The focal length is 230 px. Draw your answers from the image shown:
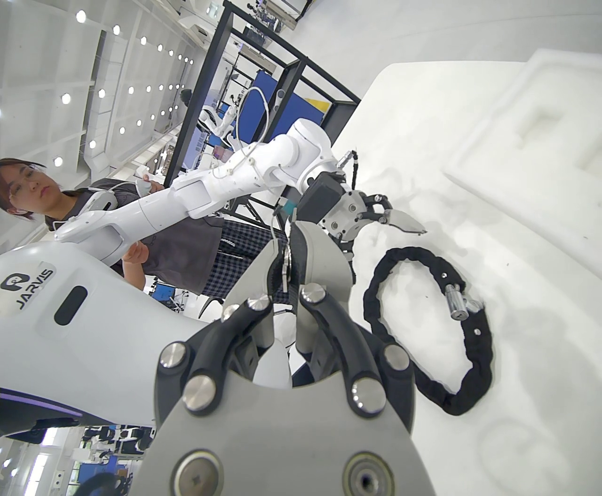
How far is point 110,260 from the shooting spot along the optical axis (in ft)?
1.604

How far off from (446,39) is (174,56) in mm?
6876

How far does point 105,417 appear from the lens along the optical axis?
12.56 inches

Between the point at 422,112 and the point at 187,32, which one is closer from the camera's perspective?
the point at 422,112

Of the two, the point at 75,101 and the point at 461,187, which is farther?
the point at 75,101

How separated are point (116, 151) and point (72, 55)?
2338mm

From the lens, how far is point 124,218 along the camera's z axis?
0.483 m

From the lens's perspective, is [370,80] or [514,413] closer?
[514,413]

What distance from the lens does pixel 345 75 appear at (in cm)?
220.6

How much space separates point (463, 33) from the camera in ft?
3.609

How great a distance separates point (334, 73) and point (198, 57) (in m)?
5.474

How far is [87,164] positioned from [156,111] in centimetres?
219.0

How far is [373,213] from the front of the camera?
0.998ft

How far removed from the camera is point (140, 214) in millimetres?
489

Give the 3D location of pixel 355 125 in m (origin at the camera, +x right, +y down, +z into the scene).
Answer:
(0.189, -0.329, 0.657)

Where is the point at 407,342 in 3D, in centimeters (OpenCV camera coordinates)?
(18.2, 16.7, 34.1)

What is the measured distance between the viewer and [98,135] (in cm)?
504.9
